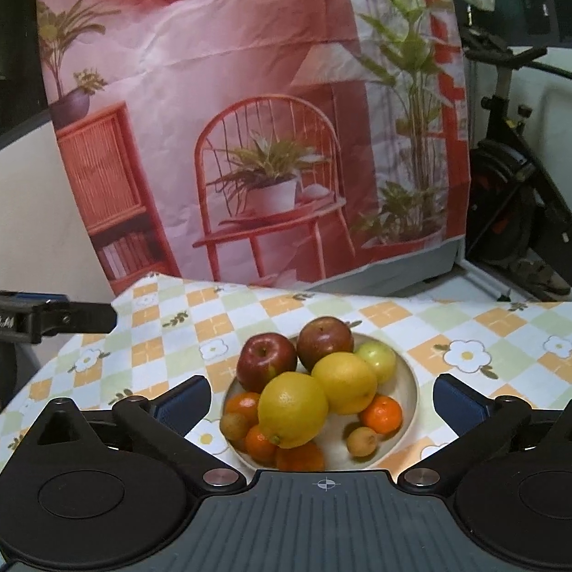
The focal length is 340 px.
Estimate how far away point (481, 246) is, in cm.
130.1
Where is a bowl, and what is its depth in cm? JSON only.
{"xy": [402, 387], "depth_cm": 33.3}
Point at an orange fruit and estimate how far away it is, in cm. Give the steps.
Pixel: (382, 416)
Opposite edges: (371, 429), (396, 401)
Span in pixels = √((396 − 371)² + (429 − 401)²) = 38 px
True span ≈ 3.3 cm
Distance from the camera = focal length × true span / span in pixels = 340 × 3.3 / 38 = 29.5 cm
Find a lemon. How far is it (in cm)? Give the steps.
Pixel: (293, 403)
Opposite edges: (273, 378), (309, 440)
Span in pixels = √((309 − 273)² + (440 − 378)²) = 72 px
True span ≈ 5.7 cm
Distance from the camera = focal length × true span / span in pixels = 340 × 5.7 / 72 = 26.9 cm
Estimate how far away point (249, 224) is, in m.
0.935
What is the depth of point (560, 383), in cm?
29.9
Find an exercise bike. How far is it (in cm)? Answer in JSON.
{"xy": [509, 221], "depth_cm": 111.3}
